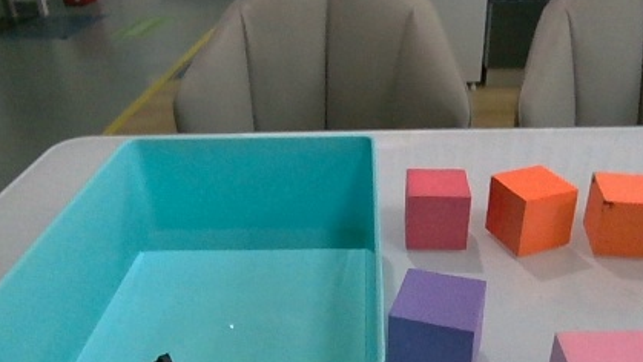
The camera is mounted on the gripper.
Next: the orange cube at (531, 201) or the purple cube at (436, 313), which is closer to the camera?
The purple cube
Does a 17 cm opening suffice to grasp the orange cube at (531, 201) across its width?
Yes
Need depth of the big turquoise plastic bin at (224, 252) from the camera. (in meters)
0.587 m
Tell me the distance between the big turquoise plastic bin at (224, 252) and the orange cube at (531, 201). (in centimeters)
28.9 cm
